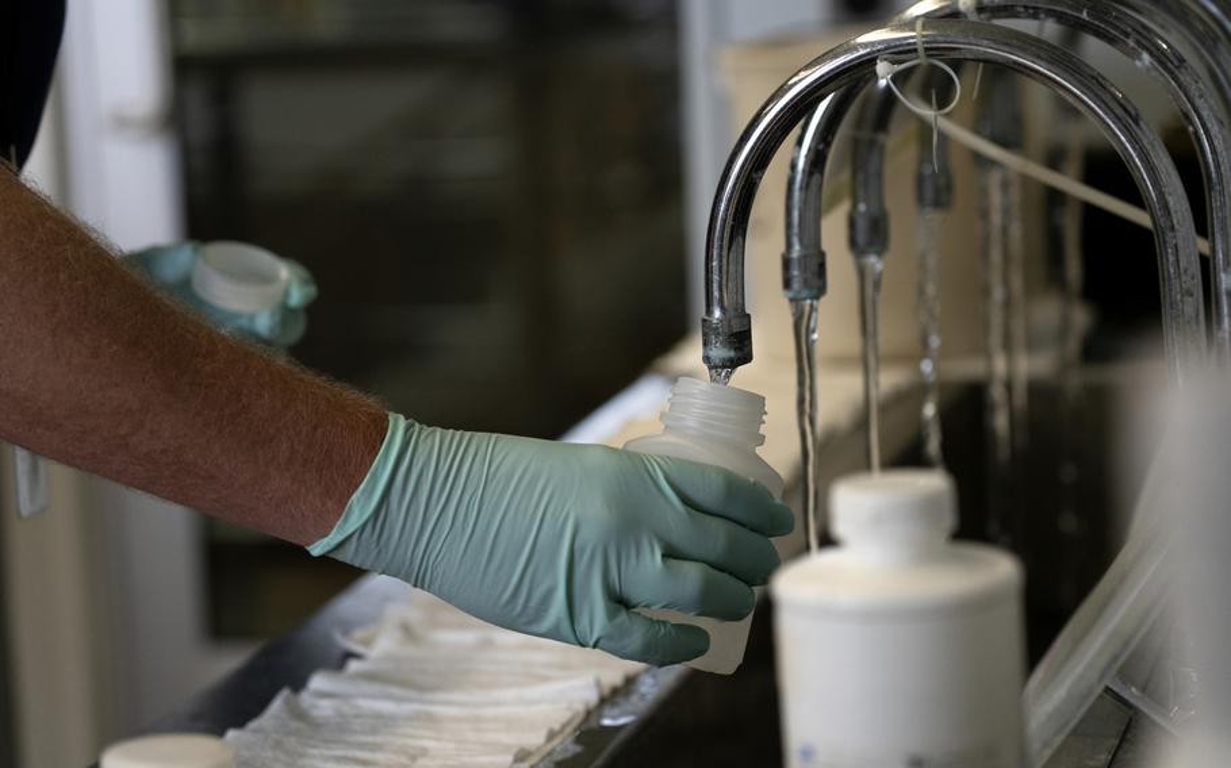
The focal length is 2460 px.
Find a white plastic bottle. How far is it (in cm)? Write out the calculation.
Position in the image: (724, 446)
Opposite edges: (710, 384), (721, 674)
Span in pixels = sqrt((721 - 710)^2 + (674 - 384)^2) = 290 px
Physical span: about 12.4 cm
Depth = focal length * physical span / span in pixels = 2460 * 12.4 / 290 = 105.2 cm
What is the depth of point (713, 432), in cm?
105.1
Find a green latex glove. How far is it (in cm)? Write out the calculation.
Position in the image: (564, 536)
Opposite edges: (349, 503), (775, 564)
Span in pixels = sqrt((775 - 349)^2 + (564 - 503)^2) = 430 px
Physical span: about 19.5 cm
Depth = focal length * physical span / span in pixels = 2460 * 19.5 / 430 = 111.6 cm
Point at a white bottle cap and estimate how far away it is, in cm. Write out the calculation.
Position in the image: (893, 509)
Opposite edges: (829, 513), (955, 505)
Span in pixels = sqrt((955 - 829)^2 + (513 - 505)^2) = 126 px
Physical span: about 4.3 cm
Depth = focal length * physical span / span in pixels = 2460 * 4.3 / 126 = 84.0 cm
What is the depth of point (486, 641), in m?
1.456
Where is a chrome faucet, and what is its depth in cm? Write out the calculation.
Position in the image: (946, 45)
Opposite edges: (723, 175), (1173, 166)
Span in pixels = sqrt((1173 - 723)^2 + (175 - 166)^2) = 450 px
Physical span: about 18.4 cm
Depth = focal length * physical span / span in pixels = 2460 * 18.4 / 450 = 100.6 cm
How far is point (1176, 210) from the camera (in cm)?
101.0
